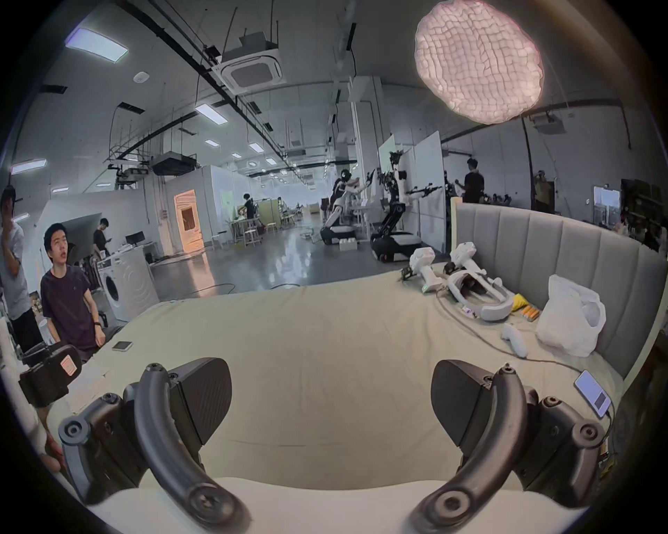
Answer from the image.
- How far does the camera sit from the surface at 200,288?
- 260 cm
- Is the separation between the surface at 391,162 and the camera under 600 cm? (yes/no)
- Yes
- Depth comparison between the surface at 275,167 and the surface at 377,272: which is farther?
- The surface at 275,167
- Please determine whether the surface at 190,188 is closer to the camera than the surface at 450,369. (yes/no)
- No
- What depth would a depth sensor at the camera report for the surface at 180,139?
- 446 cm
